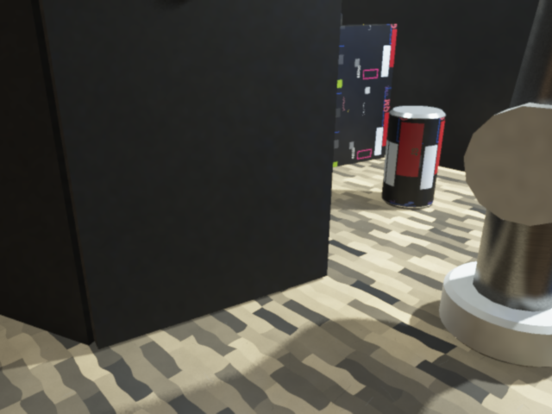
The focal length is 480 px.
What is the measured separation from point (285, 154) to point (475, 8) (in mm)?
625

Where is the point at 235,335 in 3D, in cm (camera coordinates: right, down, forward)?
(-3.2, 10.1, 37.3)

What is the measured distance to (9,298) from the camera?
1.241 feet

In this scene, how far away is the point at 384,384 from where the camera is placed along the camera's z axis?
1.076 ft

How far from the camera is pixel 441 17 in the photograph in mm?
873

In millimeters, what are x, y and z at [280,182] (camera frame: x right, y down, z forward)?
(4, -20, 392)

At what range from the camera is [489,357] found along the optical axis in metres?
0.356

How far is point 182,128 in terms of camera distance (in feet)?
1.083

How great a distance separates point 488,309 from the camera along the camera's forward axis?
352 mm

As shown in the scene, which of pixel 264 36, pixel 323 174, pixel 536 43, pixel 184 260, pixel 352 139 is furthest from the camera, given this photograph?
pixel 352 139

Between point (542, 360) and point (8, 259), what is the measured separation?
399 millimetres

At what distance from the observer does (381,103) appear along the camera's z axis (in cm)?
80.2

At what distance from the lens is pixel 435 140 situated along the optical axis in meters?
0.590

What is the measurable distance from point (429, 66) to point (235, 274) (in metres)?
0.685

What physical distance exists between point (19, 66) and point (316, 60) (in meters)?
0.210

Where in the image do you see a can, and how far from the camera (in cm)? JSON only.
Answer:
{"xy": [412, 156], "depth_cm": 59.3}

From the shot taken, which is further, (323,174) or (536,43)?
(323,174)

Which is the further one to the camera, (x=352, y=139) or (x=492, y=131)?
(x=352, y=139)
